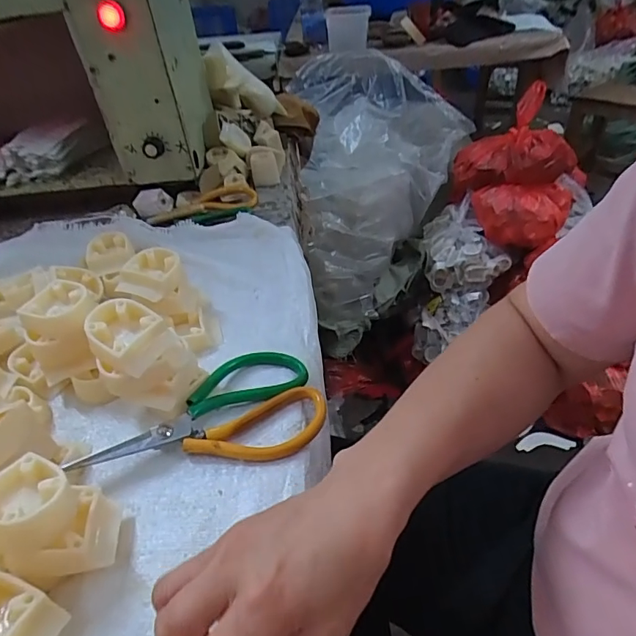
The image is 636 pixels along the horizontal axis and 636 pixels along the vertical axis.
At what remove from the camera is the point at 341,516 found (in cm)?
22.9

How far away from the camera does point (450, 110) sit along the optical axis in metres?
1.348

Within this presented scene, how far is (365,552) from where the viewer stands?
220 mm

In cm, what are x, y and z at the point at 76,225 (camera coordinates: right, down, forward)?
(-30.8, -11.8, 61.1)

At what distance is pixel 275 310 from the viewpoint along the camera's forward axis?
0.487 metres

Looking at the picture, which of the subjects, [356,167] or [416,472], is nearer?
[416,472]

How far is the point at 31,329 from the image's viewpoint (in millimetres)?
387

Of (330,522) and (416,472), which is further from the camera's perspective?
(416,472)

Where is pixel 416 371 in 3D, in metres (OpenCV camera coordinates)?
(0.269, 0.147, 1.306)

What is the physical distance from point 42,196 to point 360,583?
0.688m

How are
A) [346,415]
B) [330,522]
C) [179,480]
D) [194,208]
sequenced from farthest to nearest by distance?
[346,415], [194,208], [179,480], [330,522]

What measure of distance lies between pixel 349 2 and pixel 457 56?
0.437 metres

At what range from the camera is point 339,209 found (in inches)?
43.73

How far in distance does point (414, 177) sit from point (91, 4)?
2.754 feet

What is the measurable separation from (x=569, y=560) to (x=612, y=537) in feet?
0.088

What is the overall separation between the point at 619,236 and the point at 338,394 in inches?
42.73

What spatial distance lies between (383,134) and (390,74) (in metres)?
0.199

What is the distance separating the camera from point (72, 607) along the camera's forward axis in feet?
0.921

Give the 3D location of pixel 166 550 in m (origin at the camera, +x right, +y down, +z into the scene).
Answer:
(-0.095, 0.145, 0.299)

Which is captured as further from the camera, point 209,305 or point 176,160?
point 176,160

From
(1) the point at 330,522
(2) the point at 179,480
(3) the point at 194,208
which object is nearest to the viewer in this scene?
(1) the point at 330,522

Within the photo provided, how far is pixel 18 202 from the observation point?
2.292 feet

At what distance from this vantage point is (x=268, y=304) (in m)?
0.493
